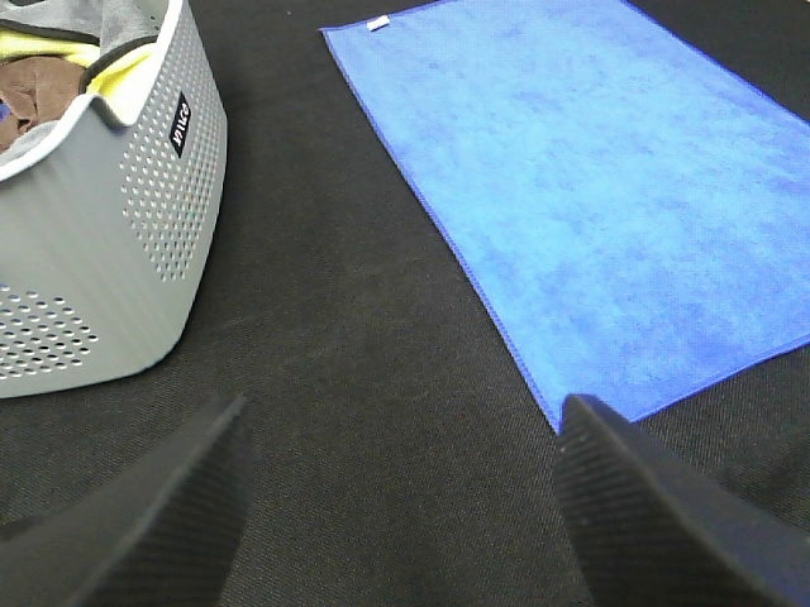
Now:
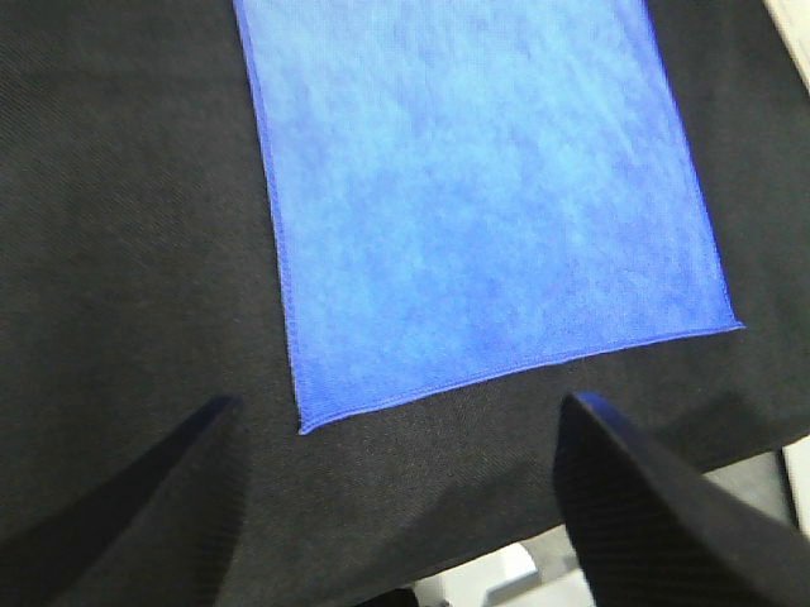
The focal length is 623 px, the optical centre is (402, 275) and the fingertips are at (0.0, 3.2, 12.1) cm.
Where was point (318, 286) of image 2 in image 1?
[540, 350]
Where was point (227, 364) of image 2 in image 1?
[494, 418]
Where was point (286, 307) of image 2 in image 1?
[522, 370]
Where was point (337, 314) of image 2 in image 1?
[564, 364]
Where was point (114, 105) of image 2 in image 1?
[378, 291]
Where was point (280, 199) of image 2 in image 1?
[492, 305]
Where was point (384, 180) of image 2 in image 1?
[564, 268]
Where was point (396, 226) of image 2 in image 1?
[587, 294]
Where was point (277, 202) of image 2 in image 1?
[492, 308]
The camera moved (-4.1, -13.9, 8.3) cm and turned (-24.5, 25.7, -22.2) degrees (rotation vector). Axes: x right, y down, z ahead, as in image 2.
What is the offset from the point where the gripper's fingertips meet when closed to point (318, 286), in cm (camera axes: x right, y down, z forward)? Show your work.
Match in image 1: (540, 350)
Lens distortion: small
Corrected for the turn = (540, 350) rotated by (24.5, -25.7, 22.2) degrees = (273, 71)
Shift in y = 71 - 286 = -215 px
Pixels from centre = 71 - 275 = -204 px
Depth = (focal length · move down - pixels from centre · move ahead) / shift = (623 · (-13.9) - (-204) · 8.3) / (-215) = (-8659.7 - (-1693.2)) / (-215) = -6966.5 / (-215) = 32.4 cm
Right of the camera = (x - centre x) · depth / focal length = (318 - 402) · 32.4 / 623 = -4.4 cm
Down from the camera = (y - centre y) · depth / focal length = (286 - 275) · 32.4 / 623 = 0.6 cm
From the fingertips = (right, down, depth) - fingertips = (-4.4, 0.6, 32.4) - (0.0, 3.2, 12.1) = (-4.4, -2.6, 20.3) cm
Would closing now pinch that exact spot? no
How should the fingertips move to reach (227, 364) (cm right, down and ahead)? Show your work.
Match in image 1: (494, 418)
Lens distortion: small
Corrected for the turn = (494, 418) rotated by (24.5, -25.7, 22.2) degrees = (201, 118)
Shift in y = 118 - 364 = -246 px
Pixels from centre = 118 - 275 = -157 px
Depth = (focal length · move down - pixels from centre · move ahead) / shift = (623 · (-13.9) - (-157) · 8.3) / (-246) = (-8659.7 - (-1303.1)) / (-246) = -7356.6 / (-246) = 29.9 cm
Right of the camera = (x - centre x) · depth / focal length = (227 - 402) · 29.9 / 623 = -8.4 cm
Down from the camera = (y - centre y) · depth / focal length = (364 - 275) · 29.9 / 623 = 4.3 cm
From the fingertips = (right, down, depth) - fingertips = (-8.4, 4.3, 29.9) - (0.0, 3.2, 12.1) = (-8.4, 1.1, 17.8) cm
Would closing now pinch that exact spot? no
